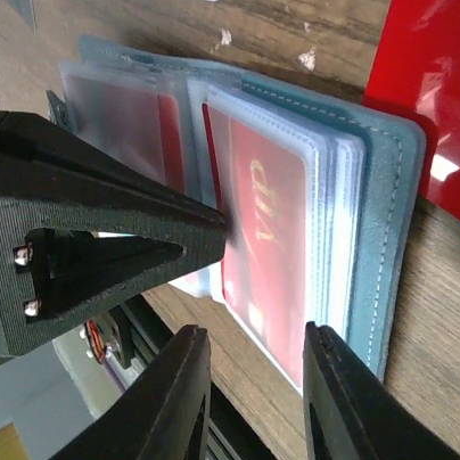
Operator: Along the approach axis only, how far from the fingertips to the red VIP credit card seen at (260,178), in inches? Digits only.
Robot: 1.6
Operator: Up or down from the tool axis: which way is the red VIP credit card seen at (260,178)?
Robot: up
